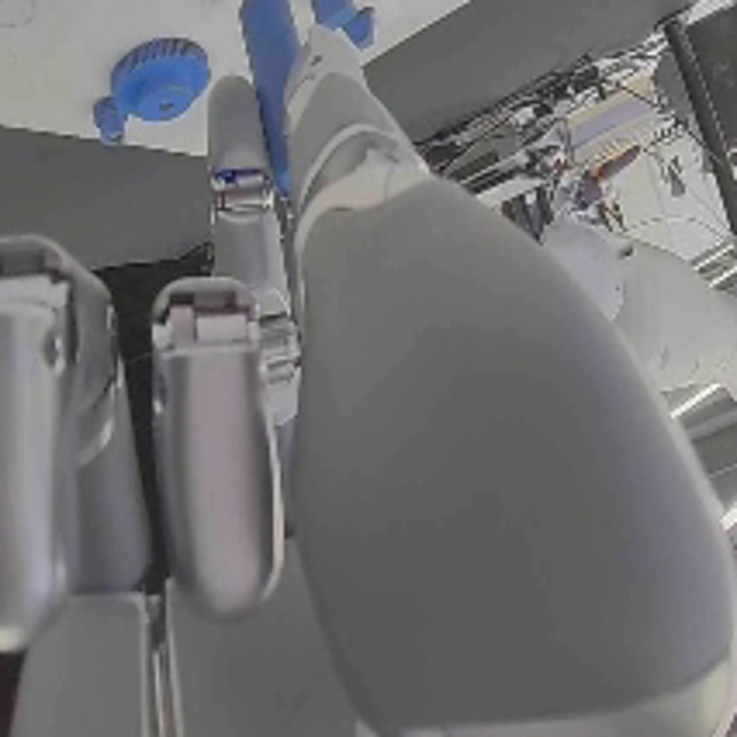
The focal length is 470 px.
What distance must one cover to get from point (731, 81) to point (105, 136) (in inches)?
57.24

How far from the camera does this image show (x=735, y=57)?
3.008 feet

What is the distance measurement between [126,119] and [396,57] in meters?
0.220

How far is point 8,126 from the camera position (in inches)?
8.83

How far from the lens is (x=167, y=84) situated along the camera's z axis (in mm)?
236

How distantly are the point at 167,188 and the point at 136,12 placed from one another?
0.258m

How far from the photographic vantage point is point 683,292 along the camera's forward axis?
1.208ft

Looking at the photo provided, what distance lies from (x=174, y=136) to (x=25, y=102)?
13.4 centimetres

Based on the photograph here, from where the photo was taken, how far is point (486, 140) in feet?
2.091

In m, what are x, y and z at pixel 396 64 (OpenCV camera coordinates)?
(0.022, -0.209, 0.363)

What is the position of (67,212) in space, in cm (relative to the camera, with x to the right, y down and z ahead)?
(-28.6, -10.3, 37.9)

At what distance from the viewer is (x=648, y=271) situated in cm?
36.5

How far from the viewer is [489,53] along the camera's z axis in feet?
1.348

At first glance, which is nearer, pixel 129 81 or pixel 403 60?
pixel 129 81

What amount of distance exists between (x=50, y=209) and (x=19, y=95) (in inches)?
6.99

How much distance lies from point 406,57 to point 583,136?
0.592m

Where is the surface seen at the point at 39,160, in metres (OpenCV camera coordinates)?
(-0.243, -0.107, 0.279)

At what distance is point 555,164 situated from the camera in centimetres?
90.4

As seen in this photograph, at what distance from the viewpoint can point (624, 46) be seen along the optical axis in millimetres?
516
